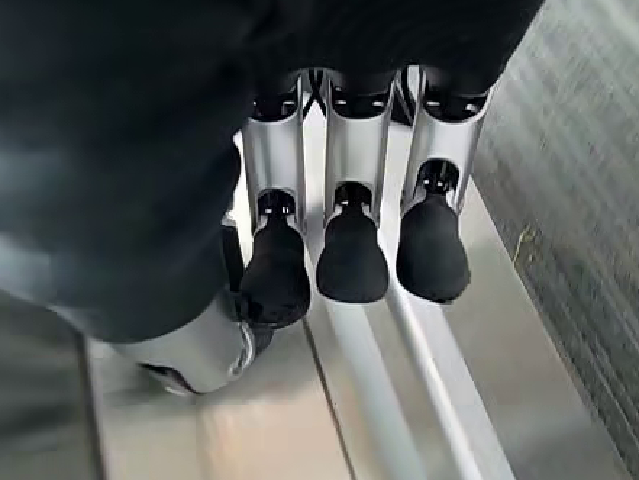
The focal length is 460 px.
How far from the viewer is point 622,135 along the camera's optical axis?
0.55 metres

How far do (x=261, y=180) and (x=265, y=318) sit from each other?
0.04m

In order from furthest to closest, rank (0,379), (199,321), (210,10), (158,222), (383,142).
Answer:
(0,379), (199,321), (383,142), (158,222), (210,10)

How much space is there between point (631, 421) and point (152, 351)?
0.58m

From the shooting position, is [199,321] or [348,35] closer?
[348,35]

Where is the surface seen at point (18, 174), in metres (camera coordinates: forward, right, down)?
(0.066, -0.043, -0.009)

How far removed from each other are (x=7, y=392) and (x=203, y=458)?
115 millimetres

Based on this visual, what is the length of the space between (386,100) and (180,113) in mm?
70

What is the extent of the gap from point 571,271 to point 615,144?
0.520ft

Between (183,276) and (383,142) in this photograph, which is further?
(383,142)

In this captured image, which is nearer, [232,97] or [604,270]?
[232,97]

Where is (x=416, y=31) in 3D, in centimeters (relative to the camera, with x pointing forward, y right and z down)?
(7.4, 1.5, -3.2)

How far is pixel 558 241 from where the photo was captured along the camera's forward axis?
59.0 cm

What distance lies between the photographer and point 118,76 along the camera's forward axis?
0.189 feet

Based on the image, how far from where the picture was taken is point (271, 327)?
0.11 meters

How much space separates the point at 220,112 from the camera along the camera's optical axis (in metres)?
0.07

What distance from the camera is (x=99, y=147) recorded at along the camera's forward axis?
6.4 centimetres

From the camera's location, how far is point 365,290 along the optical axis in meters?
0.12

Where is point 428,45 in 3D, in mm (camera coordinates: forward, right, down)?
(77, 18, -31)

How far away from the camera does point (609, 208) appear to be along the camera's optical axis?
55.7 cm

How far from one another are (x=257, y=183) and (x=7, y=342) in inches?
7.78

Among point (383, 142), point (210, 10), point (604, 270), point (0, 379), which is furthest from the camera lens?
point (604, 270)

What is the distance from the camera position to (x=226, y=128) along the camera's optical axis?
73mm
